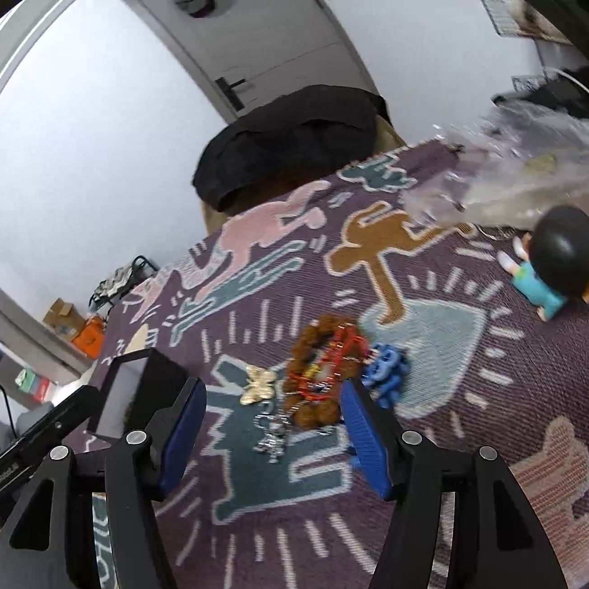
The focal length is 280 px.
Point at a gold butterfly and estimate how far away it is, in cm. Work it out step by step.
Pixel: (258, 389)
Edge pixels: (256, 402), (262, 368)
Size in pixels = √((262 - 256)² + (402 - 368)²) = 35 px
Real size ≈ 3.3 cm
Distance = focal length · real size / size in pixels = 280 · 3.3 / 35 = 26.4 cm
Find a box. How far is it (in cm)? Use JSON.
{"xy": [62, 316], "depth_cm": 205.0}
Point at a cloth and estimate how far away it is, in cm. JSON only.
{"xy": [316, 129], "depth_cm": 50.5}
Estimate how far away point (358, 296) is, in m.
0.27
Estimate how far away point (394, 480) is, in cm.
6.3
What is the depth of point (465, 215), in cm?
18.4
